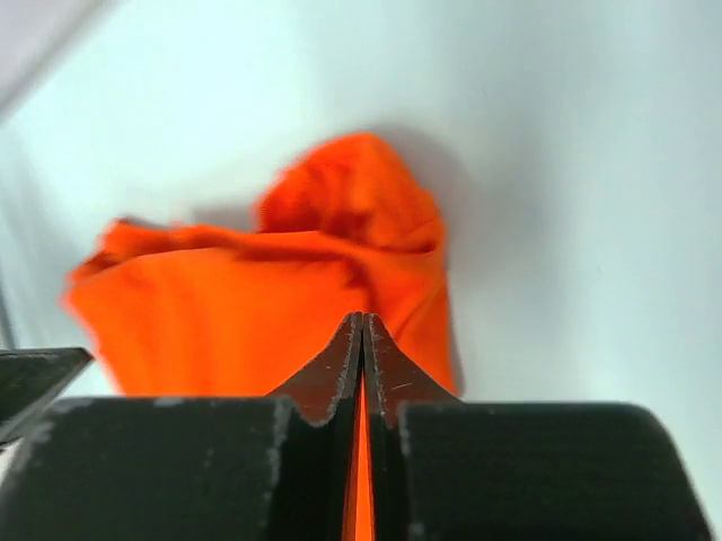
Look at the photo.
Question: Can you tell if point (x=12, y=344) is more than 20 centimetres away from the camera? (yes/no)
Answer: yes

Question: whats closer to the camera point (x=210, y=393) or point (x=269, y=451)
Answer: point (x=269, y=451)

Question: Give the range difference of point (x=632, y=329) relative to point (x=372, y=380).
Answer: 7.2 centimetres

